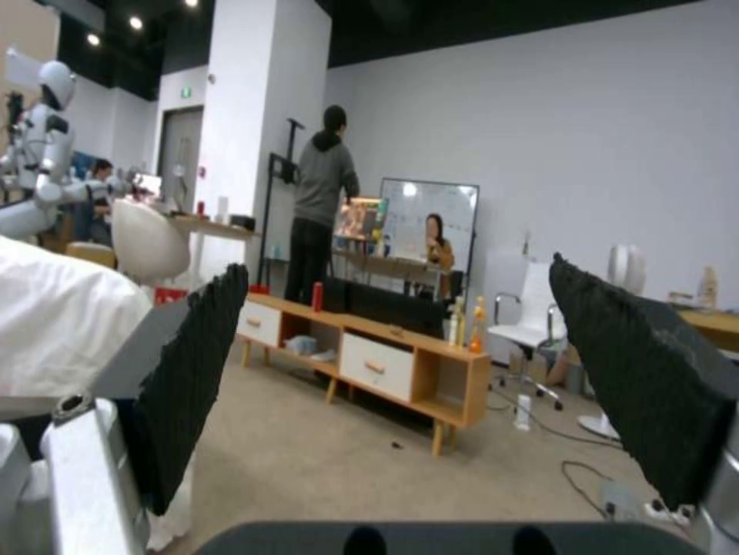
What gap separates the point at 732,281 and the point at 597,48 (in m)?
2.123

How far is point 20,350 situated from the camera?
628 mm

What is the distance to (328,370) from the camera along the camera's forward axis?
2.072 meters

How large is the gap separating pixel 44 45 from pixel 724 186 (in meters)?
5.977

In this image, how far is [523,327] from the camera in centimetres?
305.3

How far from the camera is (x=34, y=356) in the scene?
0.642 meters

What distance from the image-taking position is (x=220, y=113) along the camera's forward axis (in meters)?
4.566

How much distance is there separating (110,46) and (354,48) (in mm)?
4149

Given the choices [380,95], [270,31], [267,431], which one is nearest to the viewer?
[267,431]

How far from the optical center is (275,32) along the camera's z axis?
4231mm

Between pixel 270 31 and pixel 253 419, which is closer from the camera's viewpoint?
pixel 253 419

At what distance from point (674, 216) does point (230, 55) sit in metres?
4.912

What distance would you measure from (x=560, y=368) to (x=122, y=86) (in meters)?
7.359

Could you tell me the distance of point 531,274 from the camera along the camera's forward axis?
3.320 metres

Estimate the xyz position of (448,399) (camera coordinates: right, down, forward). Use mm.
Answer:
(405, 484, 1919)

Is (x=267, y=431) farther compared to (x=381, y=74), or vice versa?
(x=381, y=74)

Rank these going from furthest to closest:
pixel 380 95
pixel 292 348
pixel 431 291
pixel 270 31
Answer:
pixel 380 95 > pixel 270 31 > pixel 431 291 > pixel 292 348

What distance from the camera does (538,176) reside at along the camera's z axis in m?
4.182

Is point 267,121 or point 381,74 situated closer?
point 267,121

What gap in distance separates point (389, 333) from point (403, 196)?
318.8cm

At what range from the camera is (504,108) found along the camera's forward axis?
4.424 m

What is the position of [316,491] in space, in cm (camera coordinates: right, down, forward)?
(-18.5, 56.9, 129.9)

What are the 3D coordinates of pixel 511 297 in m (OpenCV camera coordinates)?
(1.239, 0.150, 3.260)
